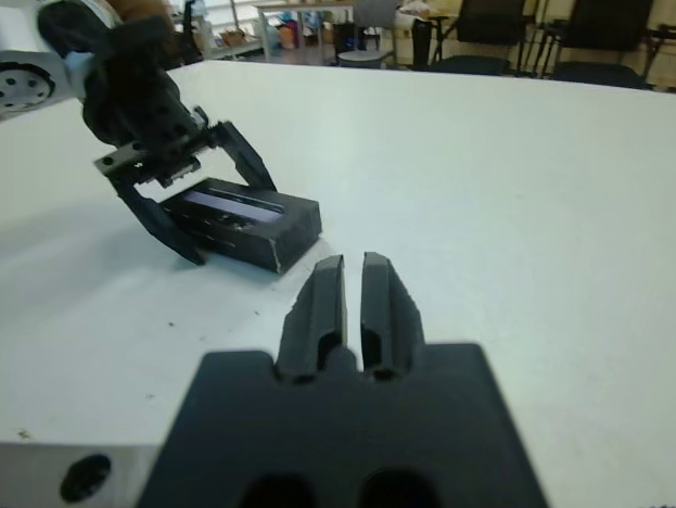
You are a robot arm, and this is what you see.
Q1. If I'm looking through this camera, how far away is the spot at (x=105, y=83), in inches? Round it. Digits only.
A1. 8

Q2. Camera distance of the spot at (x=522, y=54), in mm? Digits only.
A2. 1854

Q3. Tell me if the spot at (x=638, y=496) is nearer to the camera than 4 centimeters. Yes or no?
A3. no

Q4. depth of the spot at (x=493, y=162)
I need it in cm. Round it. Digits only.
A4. 30

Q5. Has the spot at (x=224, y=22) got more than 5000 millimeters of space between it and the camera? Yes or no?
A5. no

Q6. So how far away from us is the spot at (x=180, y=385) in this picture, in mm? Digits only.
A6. 147

